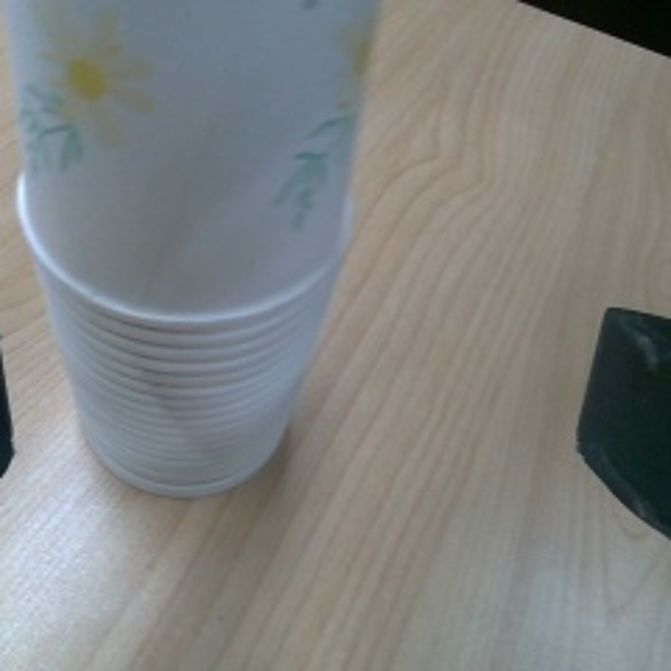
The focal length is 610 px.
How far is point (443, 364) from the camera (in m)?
0.235
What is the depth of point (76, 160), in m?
0.096
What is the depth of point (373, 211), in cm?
27.8
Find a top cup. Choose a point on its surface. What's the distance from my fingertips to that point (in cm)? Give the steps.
Where the fingertips would meet: at (311, 346), depth ~ 11.2 cm
Top cup: at (188, 96), depth ~ 8.3 cm
Forward = object depth - fingertip depth = 8.3 - 11.2 = -2.9 cm
Right of the fingertips ~ -1.9 cm
Down from the fingertips ~ -3.5 cm
Total distance = sqrt(forward**2 + right**2 + down**2) = sqrt((-2.9)**2 + (-1.9)**2 + (-3.5)**2) = 4.9 cm
